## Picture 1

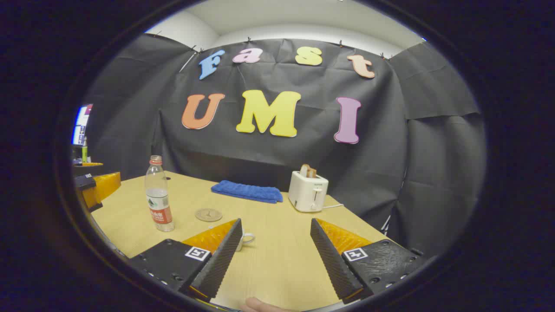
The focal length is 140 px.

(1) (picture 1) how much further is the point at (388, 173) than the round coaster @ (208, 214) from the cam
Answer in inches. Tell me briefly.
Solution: 10.2in more distance.
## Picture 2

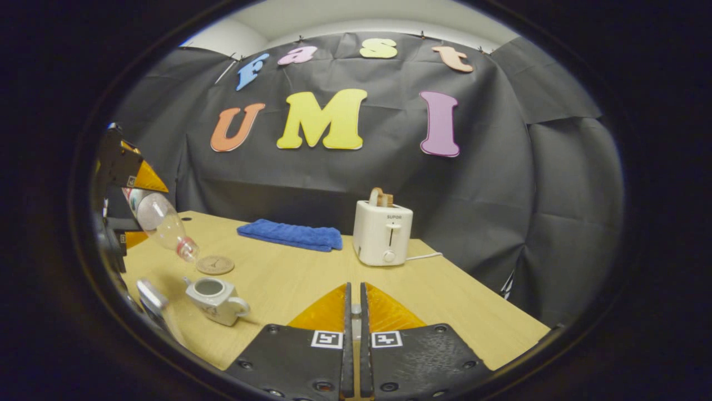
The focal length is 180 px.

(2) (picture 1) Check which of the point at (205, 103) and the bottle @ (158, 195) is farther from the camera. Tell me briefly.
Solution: The point at (205, 103) lies farther out.
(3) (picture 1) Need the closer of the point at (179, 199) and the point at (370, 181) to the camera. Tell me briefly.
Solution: The point at (179, 199) is nearer the lens.
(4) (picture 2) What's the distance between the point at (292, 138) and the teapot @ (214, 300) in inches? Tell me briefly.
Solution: Roughly 28.3in.
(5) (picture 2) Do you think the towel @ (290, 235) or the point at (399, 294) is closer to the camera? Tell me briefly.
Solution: I'd say the point at (399, 294).
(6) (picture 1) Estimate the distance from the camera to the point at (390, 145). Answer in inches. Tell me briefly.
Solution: It's about 25.9in away.
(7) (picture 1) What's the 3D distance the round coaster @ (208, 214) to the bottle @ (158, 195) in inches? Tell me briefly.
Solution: About 8.7in, straight-line.
